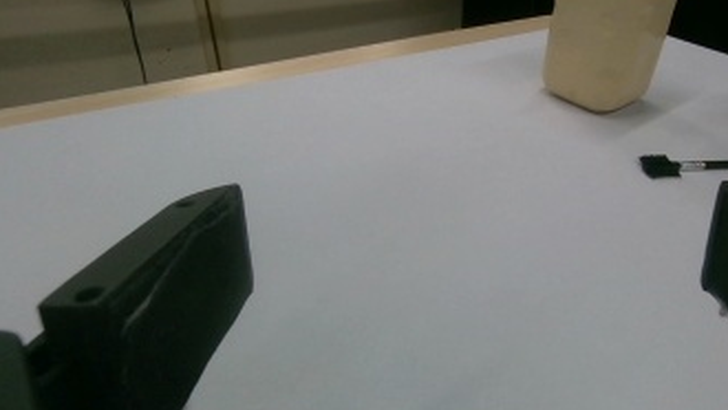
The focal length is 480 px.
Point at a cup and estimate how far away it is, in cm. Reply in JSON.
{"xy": [614, 1], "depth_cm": 37.8}
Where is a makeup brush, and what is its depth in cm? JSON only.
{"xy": [660, 166], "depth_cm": 35.6}
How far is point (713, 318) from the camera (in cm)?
24.1
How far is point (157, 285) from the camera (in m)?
0.064
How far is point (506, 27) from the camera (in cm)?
70.5
